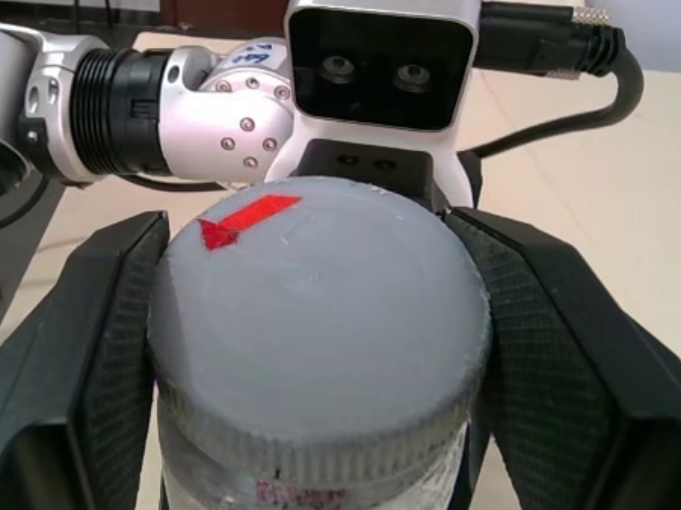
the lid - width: 4.5 centimetres.
